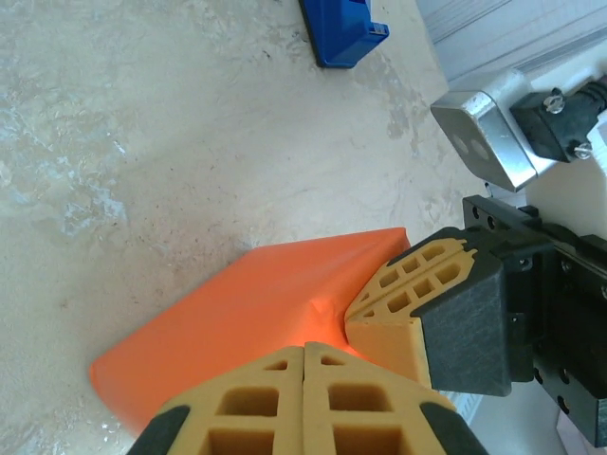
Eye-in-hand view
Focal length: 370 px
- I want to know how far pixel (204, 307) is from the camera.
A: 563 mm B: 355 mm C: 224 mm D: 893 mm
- C
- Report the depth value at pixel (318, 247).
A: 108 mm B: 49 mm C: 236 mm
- C
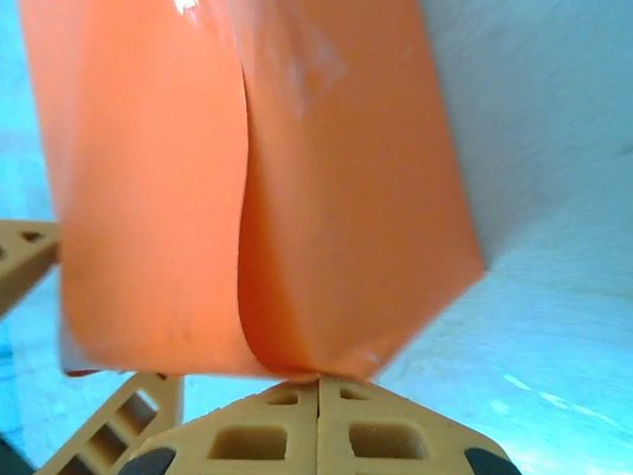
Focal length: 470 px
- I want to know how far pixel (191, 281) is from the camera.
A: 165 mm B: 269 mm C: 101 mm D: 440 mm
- C
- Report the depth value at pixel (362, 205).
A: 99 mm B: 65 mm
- A
